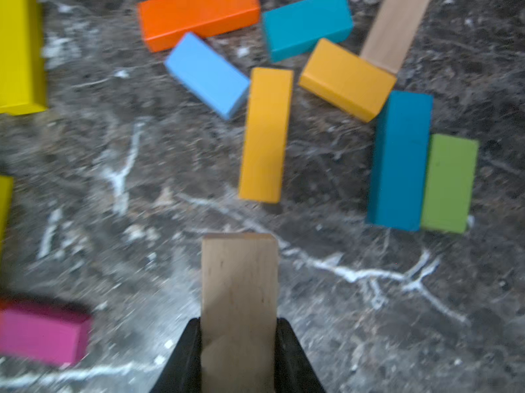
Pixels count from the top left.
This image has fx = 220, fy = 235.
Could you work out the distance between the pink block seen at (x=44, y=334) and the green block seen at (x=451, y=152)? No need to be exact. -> 12 inches.
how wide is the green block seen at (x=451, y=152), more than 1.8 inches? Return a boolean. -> False
